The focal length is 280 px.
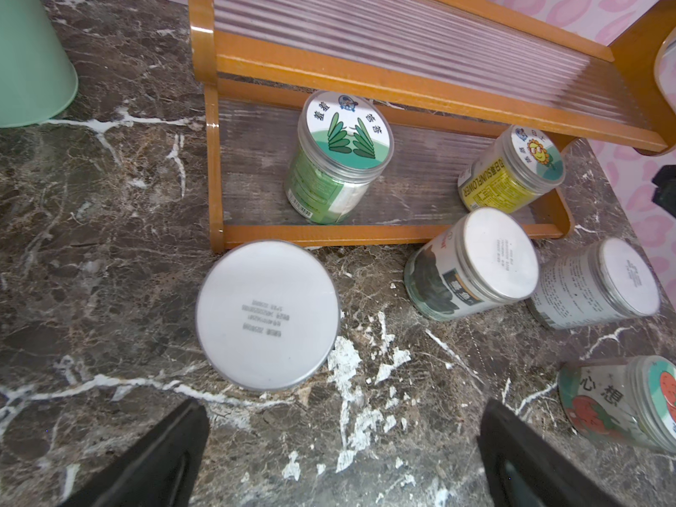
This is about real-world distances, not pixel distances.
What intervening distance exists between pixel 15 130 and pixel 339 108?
11.10 inches

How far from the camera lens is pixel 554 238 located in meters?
0.447

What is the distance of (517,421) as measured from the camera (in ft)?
0.268

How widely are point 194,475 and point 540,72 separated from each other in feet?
1.231

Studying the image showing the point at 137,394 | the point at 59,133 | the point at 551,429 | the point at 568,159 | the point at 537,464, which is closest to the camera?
the point at 537,464

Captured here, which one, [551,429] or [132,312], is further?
[551,429]

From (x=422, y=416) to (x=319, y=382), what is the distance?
0.109 m

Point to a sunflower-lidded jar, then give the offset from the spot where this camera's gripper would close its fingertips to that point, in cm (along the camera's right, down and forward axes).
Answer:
[535,151], offset (22.2, -15.9, 22.2)

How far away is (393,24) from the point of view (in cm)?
21.4

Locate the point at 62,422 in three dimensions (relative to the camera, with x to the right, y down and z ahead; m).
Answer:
(-0.187, 0.108, 0.195)

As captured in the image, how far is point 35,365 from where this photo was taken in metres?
0.201

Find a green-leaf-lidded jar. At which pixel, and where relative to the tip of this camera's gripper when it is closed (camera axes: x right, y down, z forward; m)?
(346, 132), offset (0.006, -0.144, 0.138)

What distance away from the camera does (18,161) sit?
0.241 metres

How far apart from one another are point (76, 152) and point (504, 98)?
374 millimetres

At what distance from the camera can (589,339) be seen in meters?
0.395

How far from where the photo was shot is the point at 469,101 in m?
0.207

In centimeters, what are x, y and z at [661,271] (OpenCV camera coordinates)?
(66.7, 3.4, 57.6)

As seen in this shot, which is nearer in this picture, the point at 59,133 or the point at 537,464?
the point at 537,464

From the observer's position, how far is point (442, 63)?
0.718ft
